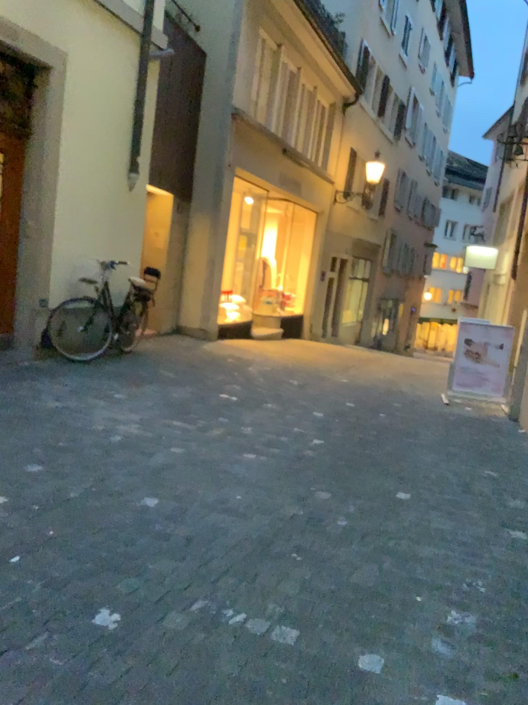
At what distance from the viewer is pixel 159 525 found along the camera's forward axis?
2865 mm

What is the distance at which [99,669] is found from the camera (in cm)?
185

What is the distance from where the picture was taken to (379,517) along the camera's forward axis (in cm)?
325

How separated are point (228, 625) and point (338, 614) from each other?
44cm

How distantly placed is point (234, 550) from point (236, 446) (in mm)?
1572

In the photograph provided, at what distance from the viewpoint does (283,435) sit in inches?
183

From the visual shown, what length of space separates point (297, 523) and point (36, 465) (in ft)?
5.07

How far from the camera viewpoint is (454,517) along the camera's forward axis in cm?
336

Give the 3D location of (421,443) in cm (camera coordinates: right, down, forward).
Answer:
(130, 81, 488)

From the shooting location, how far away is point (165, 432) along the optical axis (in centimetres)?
436

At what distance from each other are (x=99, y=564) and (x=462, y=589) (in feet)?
5.10

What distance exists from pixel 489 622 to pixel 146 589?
1361 mm

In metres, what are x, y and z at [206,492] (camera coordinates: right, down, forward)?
(-0.32, 0.84, 3.34)

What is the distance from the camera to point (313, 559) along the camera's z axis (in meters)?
2.69

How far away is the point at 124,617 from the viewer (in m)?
2.13

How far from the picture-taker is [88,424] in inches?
168

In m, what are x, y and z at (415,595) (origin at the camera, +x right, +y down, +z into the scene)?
(0.64, 1.04, 2.47)
